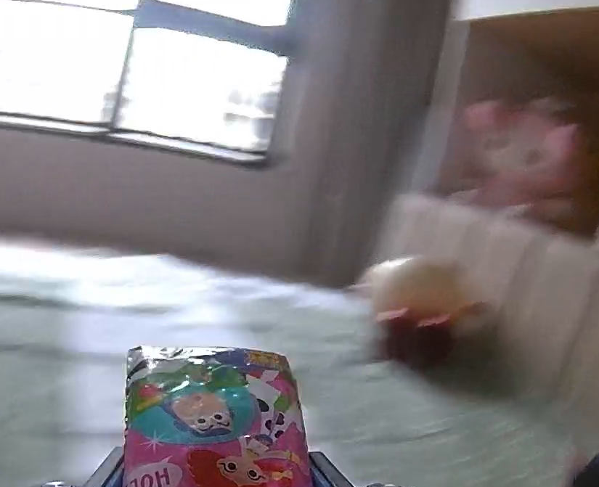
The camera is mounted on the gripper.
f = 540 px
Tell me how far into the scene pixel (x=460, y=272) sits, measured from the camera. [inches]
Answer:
48.4 in.
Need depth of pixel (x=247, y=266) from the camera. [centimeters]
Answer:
228.3 cm.
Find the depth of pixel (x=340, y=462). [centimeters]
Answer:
60.9 cm.
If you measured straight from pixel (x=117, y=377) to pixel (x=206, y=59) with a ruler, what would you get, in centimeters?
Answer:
175.4 cm.
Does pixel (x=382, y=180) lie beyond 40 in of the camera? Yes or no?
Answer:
Yes.
